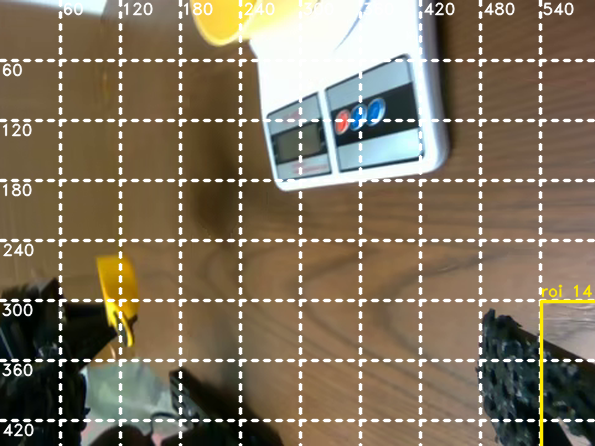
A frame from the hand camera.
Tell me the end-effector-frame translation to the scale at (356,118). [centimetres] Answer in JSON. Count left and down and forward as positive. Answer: {"left_cm": -5.4, "down_cm": -2.7, "forward_cm": 17.4}
